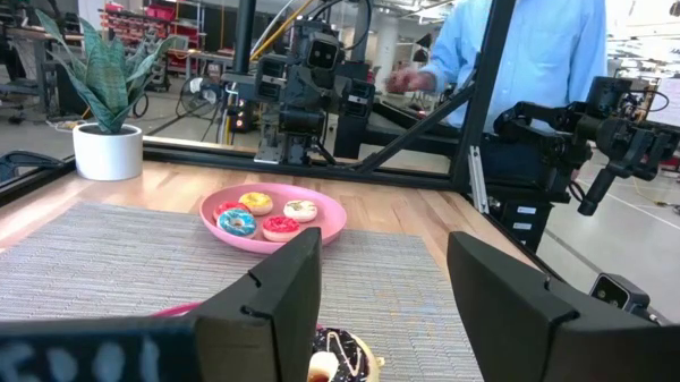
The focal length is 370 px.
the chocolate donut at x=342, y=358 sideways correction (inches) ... left: 0.8
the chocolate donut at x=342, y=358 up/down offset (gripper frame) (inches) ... down: 5.3
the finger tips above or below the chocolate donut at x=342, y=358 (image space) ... above
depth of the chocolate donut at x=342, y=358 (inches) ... 9.4
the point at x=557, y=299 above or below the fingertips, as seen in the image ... below
